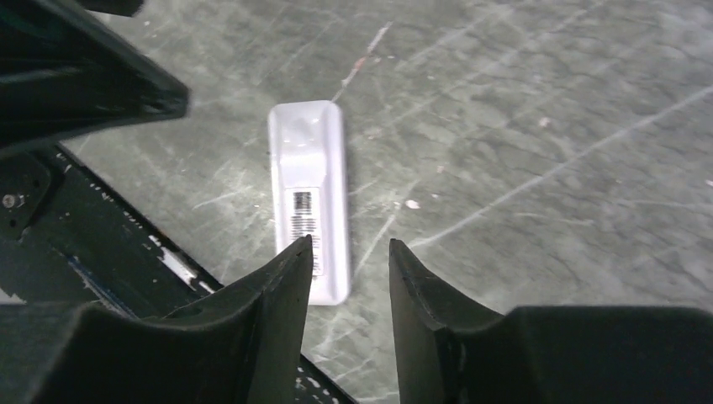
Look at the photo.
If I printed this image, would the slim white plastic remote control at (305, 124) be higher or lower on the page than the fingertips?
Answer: higher
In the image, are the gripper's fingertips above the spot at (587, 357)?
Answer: yes
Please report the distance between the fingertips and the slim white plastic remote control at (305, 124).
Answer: 4.2 inches
